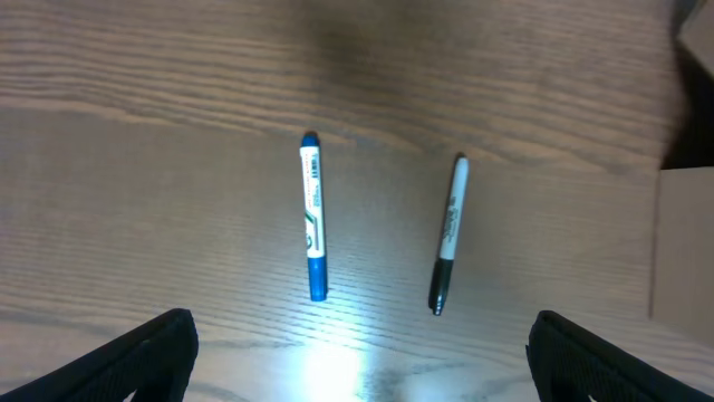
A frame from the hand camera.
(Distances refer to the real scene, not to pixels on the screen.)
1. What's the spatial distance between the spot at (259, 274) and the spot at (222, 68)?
18.4 centimeters
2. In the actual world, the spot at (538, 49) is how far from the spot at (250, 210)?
28.7 centimeters
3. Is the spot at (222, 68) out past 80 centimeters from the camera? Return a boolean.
False
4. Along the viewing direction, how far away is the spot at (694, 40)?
29.7 centimeters
